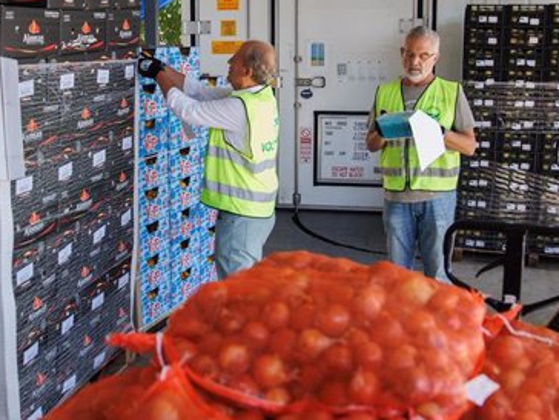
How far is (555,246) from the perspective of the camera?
26.2ft

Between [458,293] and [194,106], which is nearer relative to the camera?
[458,293]

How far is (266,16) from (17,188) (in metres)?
5.77

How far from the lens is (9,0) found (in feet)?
12.7

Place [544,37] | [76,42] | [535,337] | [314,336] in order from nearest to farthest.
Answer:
[314,336]
[535,337]
[76,42]
[544,37]

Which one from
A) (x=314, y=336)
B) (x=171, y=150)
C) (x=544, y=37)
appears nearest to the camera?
(x=314, y=336)

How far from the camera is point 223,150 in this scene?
470 cm

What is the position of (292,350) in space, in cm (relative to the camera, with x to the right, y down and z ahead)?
(3, 31, 181)

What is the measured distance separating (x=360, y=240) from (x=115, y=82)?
429 cm

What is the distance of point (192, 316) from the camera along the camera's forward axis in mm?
1964

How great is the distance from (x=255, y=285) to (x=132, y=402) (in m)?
0.41

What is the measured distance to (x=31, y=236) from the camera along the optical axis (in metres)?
3.96

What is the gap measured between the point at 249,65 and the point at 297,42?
4.58 metres

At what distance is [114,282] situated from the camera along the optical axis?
500 centimetres

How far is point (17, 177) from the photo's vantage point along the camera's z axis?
145 inches

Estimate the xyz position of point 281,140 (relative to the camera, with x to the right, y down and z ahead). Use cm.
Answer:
(2, -81, 933)

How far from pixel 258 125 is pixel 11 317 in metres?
1.73

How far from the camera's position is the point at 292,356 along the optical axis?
5.94 feet

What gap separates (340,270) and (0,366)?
2.32 meters

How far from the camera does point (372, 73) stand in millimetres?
8960

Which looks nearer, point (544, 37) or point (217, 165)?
point (217, 165)

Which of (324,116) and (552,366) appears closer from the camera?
(552,366)

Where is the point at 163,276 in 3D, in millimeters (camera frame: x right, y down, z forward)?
(-854, 484, 5830)
